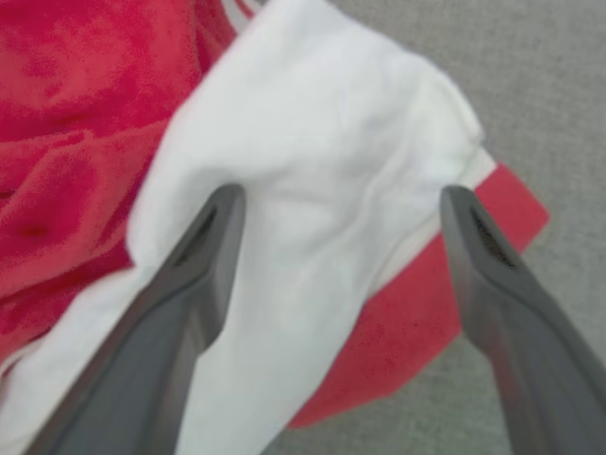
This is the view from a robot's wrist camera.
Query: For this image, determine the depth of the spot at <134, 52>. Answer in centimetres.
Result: 12.8 cm
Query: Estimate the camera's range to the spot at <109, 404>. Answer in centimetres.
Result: 6.8 cm
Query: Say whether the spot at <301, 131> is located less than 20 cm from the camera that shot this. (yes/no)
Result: yes
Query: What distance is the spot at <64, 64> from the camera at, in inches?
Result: 5.1 in
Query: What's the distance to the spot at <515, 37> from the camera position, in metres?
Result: 0.152 m
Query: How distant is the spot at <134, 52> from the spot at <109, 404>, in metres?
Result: 0.093 m
